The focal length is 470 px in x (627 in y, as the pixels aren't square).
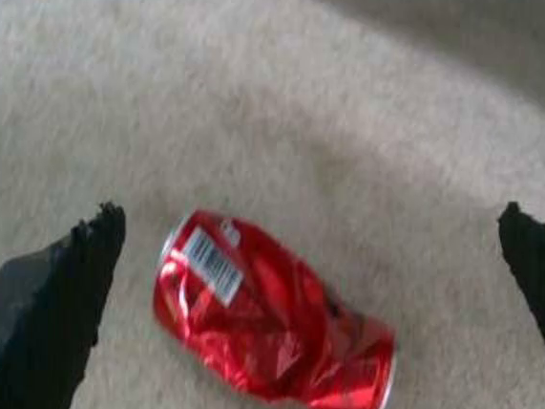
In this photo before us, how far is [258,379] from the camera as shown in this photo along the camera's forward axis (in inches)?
9.09

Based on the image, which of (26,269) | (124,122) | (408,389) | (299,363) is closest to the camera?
(26,269)

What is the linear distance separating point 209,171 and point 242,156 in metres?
0.026

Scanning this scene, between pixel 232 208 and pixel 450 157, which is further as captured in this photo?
pixel 450 157

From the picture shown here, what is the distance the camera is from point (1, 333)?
7.5 cm

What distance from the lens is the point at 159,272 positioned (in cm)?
23.9

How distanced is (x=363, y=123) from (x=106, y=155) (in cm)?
19.2

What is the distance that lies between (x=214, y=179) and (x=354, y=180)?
10.3 centimetres

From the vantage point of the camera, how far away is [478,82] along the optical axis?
40.6 centimetres

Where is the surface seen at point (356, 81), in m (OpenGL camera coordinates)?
(0.070, 0.076, -0.383)

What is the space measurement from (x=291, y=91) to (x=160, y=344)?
18.0 centimetres

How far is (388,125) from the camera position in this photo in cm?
36.9

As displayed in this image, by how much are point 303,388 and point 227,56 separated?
0.716 ft

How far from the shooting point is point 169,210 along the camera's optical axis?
1.013ft

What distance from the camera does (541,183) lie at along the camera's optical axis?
0.368m

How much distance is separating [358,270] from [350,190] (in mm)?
49

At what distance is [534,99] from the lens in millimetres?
408

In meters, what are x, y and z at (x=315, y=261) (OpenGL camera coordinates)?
(0.029, -0.029, -0.309)

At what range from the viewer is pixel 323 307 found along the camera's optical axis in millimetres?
265

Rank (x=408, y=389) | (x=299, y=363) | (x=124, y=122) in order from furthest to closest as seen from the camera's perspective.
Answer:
(x=124, y=122), (x=408, y=389), (x=299, y=363)

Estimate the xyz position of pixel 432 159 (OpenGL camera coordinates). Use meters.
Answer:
(0.126, 0.026, -0.361)

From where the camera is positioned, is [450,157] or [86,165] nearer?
[86,165]
